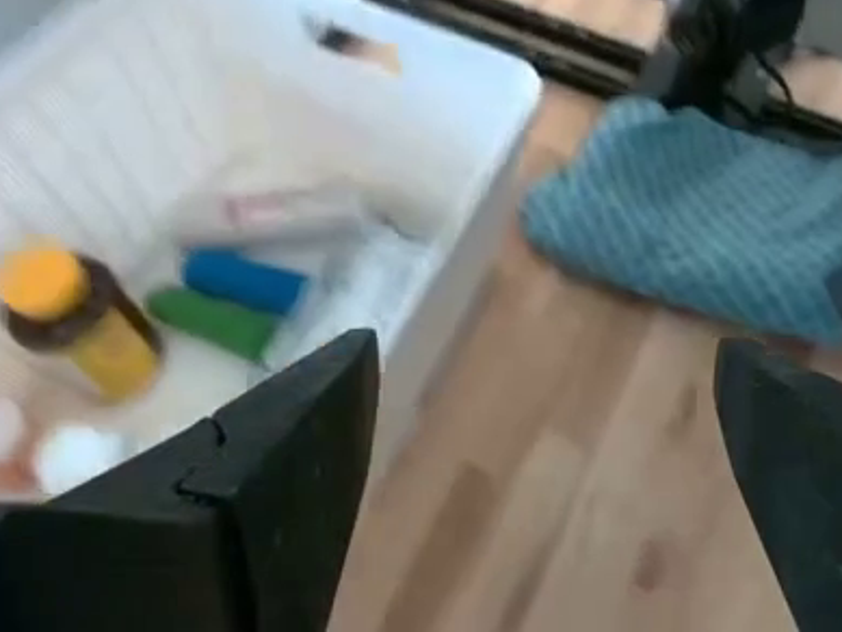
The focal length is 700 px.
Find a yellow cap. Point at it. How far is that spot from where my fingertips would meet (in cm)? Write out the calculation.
Where the fingertips would meet: pixel (559, 371), depth ≈ 11.0 cm
Yellow cap: pixel (40, 278), depth ≈ 43.8 cm
Ahead = object depth − fingertip depth = 43.8 − 11.0 = 32.8 cm
Right of the fingertips ≈ -29.7 cm
Down from the fingertips ≈ 0.0 cm
Total distance = √(ahead² + right² + down²) = √(32.8² + (-29.7)² + 0.0²) = 44.2 cm
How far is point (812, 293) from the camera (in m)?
0.557
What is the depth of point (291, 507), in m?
0.071
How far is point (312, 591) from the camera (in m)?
0.079
